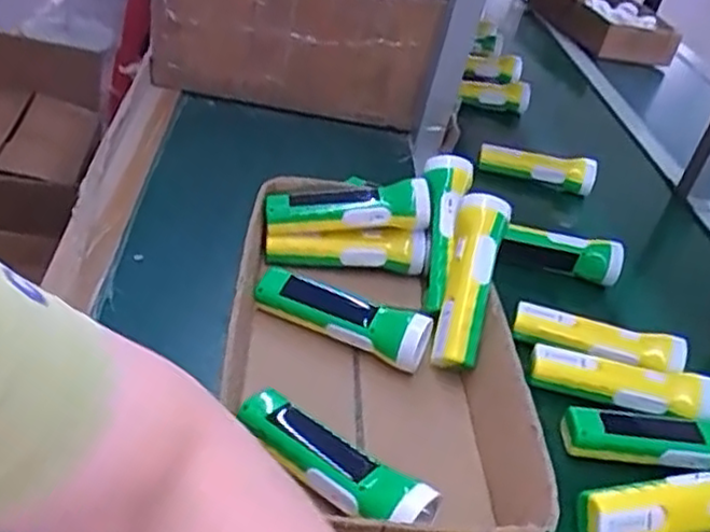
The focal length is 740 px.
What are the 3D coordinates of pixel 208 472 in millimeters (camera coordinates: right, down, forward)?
(-65, 92, 329)

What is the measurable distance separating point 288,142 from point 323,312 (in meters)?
0.493

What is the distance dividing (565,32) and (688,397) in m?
1.405

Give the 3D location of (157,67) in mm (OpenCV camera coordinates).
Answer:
(-294, -297, 1099)

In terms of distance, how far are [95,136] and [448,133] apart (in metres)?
1.234

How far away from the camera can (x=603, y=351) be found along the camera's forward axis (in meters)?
0.739

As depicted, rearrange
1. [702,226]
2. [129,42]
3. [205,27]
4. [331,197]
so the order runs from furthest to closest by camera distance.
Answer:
[129,42]
[702,226]
[205,27]
[331,197]

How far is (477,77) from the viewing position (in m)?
1.415

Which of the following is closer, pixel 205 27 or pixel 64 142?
pixel 205 27

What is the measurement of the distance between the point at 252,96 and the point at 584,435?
0.697m

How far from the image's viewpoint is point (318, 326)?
694mm

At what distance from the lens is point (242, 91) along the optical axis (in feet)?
3.576

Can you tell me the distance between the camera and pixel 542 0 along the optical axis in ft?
6.703

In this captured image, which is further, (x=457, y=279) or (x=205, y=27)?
(x=205, y=27)

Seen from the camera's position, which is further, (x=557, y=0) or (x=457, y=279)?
(x=557, y=0)

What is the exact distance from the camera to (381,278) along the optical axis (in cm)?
79.8

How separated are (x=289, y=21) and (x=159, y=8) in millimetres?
191

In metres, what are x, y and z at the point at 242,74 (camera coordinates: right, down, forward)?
(-0.164, -0.280, 1.079)

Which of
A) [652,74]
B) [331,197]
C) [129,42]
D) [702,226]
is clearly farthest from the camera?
[129,42]

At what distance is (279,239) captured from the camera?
2.495ft

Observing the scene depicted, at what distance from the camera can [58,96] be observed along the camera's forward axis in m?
2.010

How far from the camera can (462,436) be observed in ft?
2.079

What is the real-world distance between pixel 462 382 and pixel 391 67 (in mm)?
577
